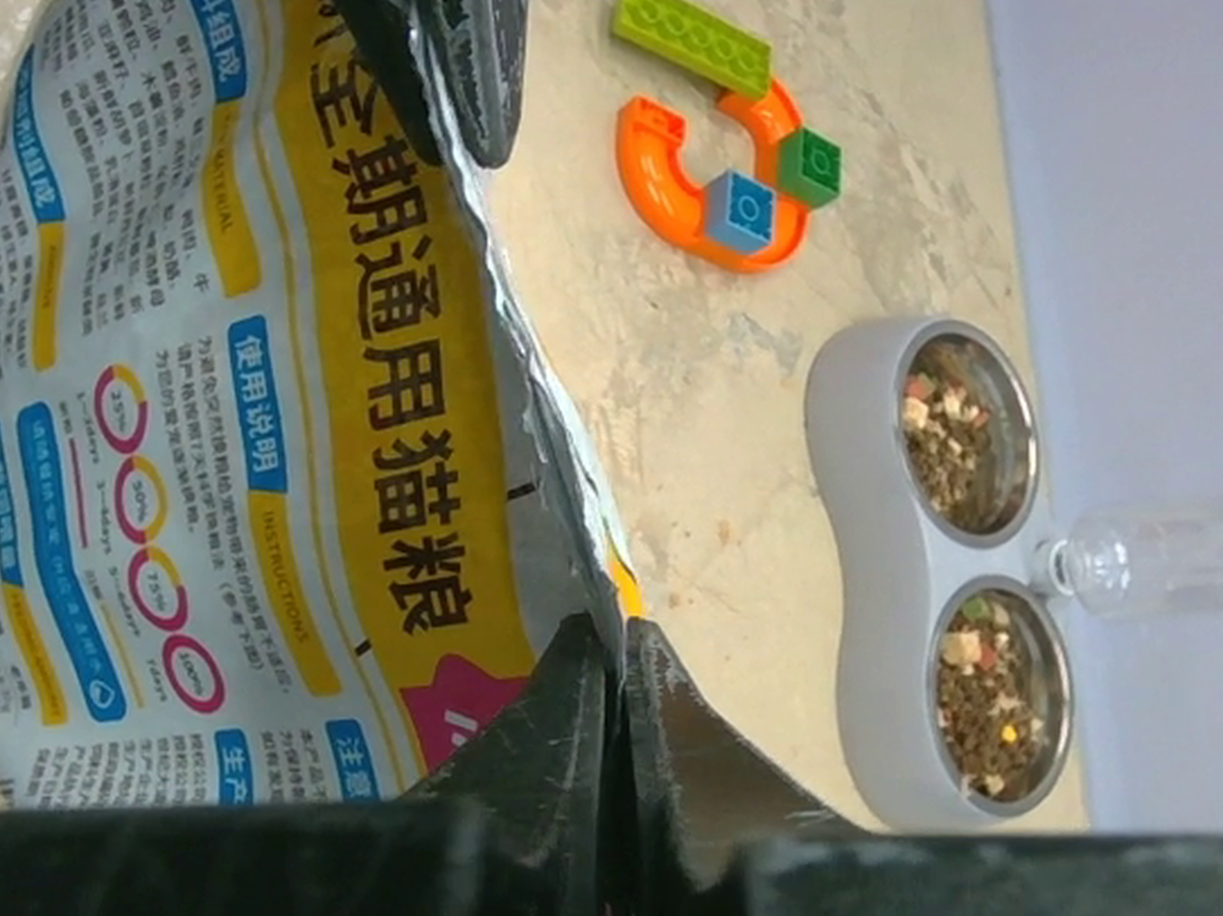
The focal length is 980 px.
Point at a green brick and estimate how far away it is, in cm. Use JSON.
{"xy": [804, 156], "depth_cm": 54.0}
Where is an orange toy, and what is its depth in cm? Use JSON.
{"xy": [653, 129], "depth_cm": 50.5}
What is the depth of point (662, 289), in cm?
51.4
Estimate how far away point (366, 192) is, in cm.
16.7
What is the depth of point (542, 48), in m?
0.491
